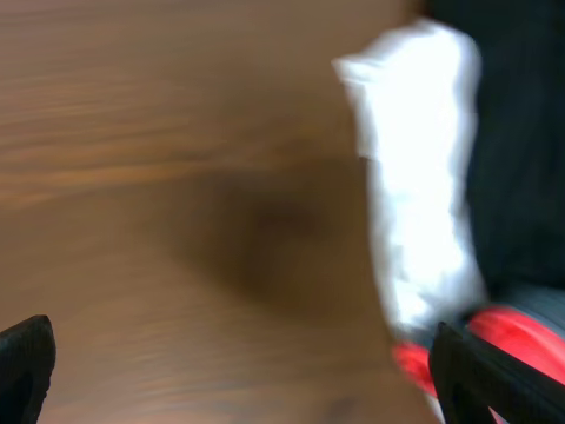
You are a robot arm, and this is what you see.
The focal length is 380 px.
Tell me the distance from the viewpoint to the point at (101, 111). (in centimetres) 32.4 cm
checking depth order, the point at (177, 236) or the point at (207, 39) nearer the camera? the point at (177, 236)
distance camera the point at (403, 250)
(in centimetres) 30.6 cm
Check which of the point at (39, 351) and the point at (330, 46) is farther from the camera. the point at (330, 46)
